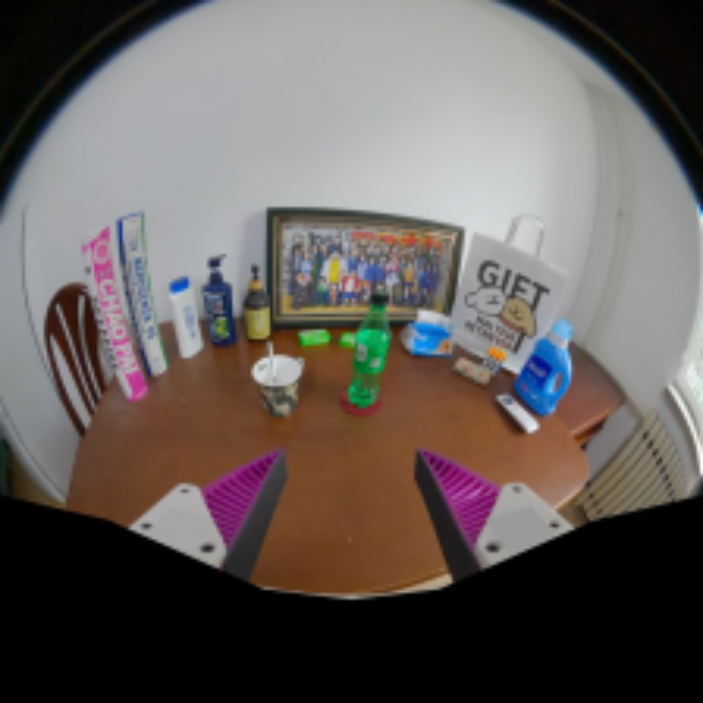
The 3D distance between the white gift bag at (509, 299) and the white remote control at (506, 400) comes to 0.281 m.
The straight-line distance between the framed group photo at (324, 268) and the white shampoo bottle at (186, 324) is 0.414 m.
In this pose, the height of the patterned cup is 0.093 m.
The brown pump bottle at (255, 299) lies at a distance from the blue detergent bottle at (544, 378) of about 0.773 m.
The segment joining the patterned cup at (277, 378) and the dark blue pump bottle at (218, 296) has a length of 0.269 m.
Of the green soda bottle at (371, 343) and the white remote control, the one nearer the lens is the green soda bottle.
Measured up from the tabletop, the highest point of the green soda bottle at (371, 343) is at 0.237 m.
